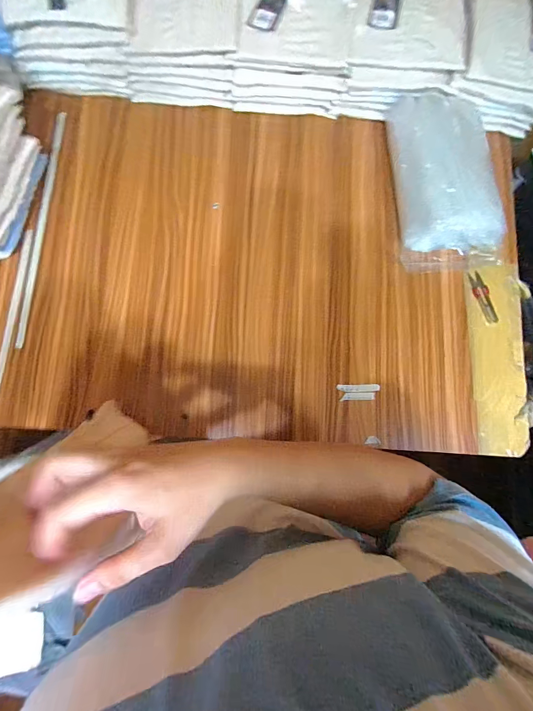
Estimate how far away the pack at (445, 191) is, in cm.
60.4
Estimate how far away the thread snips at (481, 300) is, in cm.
61.6
